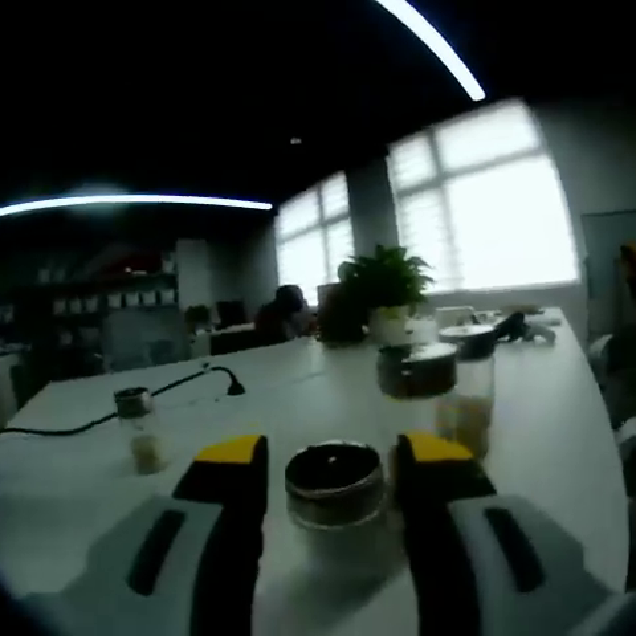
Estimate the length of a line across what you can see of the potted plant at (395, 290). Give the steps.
Physical size ~ 26.3 cm
Edges: (365, 308), (424, 274)
Size in pixels = sqrt((424 - 365)**2 + (308 - 274)**2) = 68 px
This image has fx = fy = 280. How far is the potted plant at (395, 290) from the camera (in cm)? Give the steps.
Distance from the camera = focal length * physical size / size in pixels = 280 * 26.3 / 68 = 108.3 cm
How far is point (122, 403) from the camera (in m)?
0.211
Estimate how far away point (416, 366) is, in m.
0.157
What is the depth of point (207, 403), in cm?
45.8
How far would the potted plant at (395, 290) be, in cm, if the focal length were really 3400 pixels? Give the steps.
Distance from the camera = focal length * physical size / size in pixels = 3400 * 26.3 / 68 = 1315.0 cm
